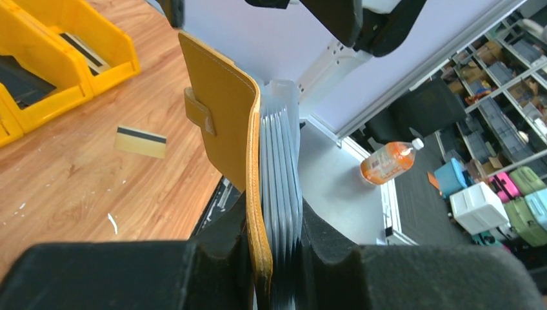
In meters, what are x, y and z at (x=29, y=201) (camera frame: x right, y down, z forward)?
(-0.327, 0.058, 0.362)

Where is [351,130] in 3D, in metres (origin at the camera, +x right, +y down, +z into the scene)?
(0.246, -0.093, 0.933)

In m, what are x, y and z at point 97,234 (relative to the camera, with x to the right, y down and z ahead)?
(-0.255, 0.108, 0.388)

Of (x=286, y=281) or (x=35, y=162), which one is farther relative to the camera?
(x=35, y=162)

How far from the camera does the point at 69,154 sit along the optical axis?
0.422 metres

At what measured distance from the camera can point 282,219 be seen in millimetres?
87

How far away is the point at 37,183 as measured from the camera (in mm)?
377

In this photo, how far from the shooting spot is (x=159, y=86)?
1.983 feet

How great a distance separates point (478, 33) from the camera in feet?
2.243

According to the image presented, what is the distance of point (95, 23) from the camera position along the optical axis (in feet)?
1.671

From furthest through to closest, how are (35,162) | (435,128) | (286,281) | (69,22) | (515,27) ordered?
1. (515,27)
2. (435,128)
3. (69,22)
4. (35,162)
5. (286,281)

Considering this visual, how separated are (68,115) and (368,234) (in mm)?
739

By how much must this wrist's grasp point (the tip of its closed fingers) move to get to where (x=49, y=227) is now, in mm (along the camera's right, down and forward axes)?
(-299, 72, 211)

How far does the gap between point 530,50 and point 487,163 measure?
201.6cm

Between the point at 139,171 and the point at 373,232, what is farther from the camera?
the point at 373,232

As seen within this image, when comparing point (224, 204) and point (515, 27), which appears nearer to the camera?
point (224, 204)

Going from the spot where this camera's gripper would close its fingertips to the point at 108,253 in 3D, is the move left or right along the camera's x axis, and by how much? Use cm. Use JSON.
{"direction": "left", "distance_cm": 2.0}

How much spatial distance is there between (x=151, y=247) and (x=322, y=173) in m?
0.786

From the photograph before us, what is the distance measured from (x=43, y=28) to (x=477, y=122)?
17.697 ft

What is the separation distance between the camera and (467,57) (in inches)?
203.18

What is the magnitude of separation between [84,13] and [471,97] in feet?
17.861

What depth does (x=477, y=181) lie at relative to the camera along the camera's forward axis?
3.744m

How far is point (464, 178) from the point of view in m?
3.670

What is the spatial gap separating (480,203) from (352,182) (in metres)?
3.098

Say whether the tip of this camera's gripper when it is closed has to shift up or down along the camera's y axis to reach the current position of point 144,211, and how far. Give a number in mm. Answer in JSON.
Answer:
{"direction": "down", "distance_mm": 67}

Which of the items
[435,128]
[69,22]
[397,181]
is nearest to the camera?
[69,22]

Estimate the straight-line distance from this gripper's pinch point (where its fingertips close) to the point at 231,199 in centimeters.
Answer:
42.7
